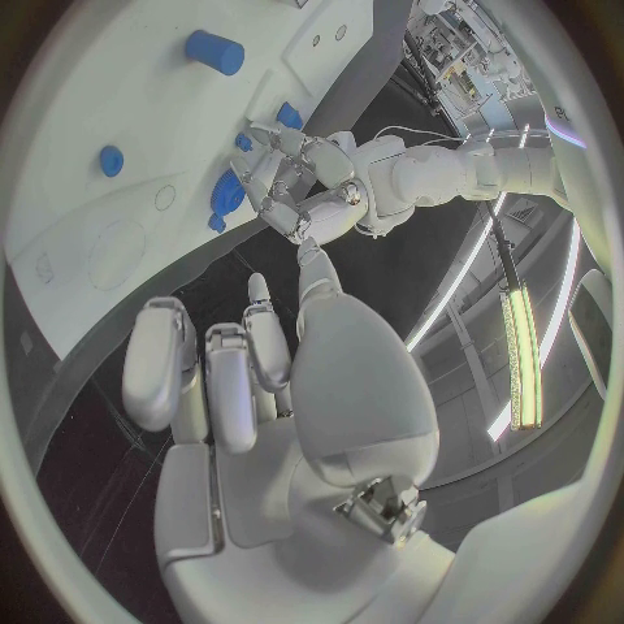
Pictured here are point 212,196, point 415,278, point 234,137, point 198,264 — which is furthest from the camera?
point 415,278

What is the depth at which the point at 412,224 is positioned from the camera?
0.81 meters

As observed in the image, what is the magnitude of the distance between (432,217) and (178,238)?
109.5 cm

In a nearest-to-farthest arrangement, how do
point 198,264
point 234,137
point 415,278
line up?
point 234,137, point 198,264, point 415,278

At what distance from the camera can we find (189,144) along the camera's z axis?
4.36 inches

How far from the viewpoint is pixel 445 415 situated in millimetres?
1831

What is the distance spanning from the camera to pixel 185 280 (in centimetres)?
25.8

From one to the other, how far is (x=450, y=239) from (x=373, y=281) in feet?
1.71

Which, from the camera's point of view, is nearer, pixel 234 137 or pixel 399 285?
pixel 234 137

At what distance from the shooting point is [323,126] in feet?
1.10

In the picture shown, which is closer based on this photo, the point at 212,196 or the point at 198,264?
the point at 212,196

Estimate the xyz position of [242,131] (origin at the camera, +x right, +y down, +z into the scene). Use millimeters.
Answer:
(-74, -168, 157)

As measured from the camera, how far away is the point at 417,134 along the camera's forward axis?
1.589 ft

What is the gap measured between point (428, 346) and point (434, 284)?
1.96 meters

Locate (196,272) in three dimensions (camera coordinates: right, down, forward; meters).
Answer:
(-0.200, -0.057, 0.283)

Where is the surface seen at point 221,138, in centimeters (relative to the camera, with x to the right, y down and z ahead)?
(-9.0, -14.7, 13.9)

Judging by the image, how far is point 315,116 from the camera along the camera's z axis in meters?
0.28

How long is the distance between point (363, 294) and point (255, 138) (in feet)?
3.06

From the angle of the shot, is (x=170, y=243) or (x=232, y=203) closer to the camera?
(x=170, y=243)

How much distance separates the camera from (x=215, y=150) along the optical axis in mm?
144

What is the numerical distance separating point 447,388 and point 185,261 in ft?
9.64

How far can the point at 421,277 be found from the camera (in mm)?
927

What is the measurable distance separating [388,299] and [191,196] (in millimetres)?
1057
